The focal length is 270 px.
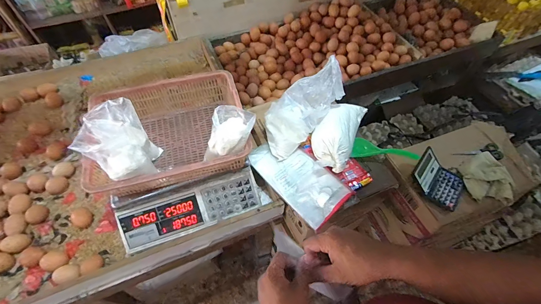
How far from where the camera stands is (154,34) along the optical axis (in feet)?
3.65

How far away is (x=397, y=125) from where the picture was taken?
1275mm

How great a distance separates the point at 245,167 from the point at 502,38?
3.866ft

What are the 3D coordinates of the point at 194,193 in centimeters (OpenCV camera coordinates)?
(-18.0, 9.7, 64.7)

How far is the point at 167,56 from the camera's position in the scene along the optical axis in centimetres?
102.0

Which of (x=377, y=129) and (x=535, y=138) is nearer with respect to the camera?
(x=377, y=129)

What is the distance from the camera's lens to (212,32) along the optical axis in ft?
3.38

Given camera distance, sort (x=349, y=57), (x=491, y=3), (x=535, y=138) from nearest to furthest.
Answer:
1. (x=349, y=57)
2. (x=491, y=3)
3. (x=535, y=138)

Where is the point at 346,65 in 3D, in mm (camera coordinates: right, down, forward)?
(272, -311, 986)

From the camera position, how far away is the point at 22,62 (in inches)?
67.84

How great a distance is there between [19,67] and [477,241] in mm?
2667

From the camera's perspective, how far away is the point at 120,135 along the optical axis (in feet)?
1.66

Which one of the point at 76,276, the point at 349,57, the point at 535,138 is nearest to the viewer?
the point at 76,276

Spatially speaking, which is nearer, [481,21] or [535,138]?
[481,21]

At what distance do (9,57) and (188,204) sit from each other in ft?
6.20

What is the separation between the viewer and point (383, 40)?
1038 millimetres

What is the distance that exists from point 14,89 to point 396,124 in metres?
1.48

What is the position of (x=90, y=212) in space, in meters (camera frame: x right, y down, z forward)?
(-0.455, 0.154, 0.695)

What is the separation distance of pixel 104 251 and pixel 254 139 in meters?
0.46

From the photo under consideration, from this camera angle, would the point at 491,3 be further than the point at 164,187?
Yes

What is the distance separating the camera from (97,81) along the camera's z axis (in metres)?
0.94

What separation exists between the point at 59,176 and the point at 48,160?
3.91 inches

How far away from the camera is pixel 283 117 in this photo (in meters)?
0.69
